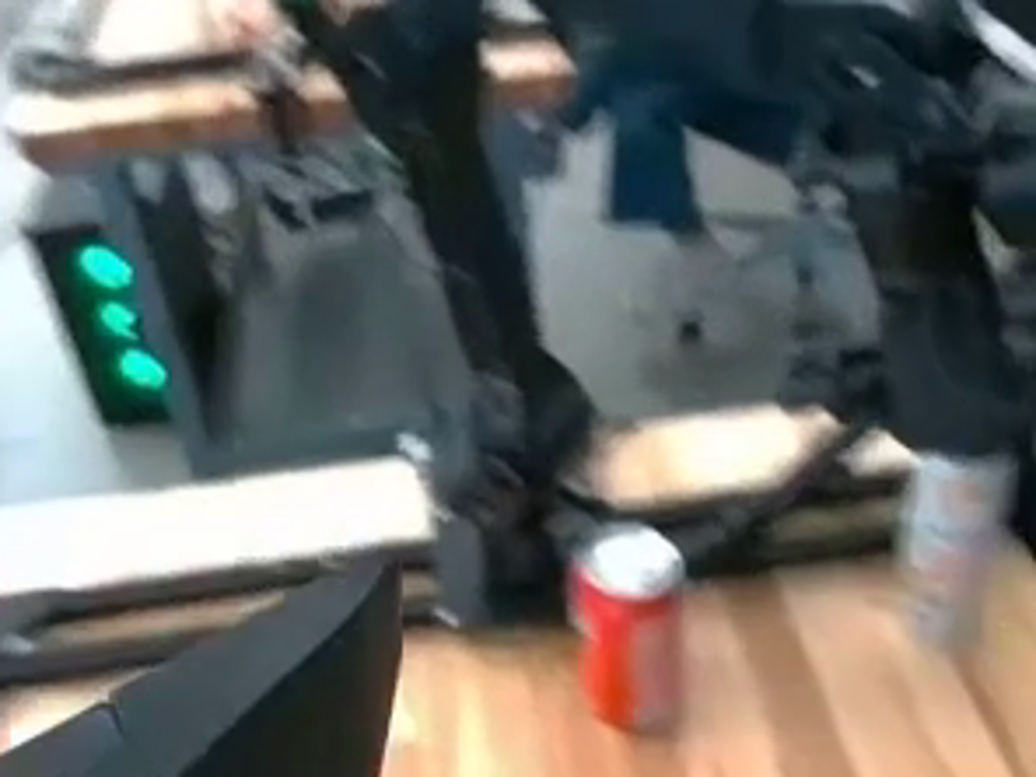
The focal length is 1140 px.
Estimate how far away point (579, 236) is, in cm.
293.9
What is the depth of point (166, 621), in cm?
78.3
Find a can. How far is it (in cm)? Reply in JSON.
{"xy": [631, 568], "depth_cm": 65.1}
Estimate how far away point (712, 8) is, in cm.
49.6
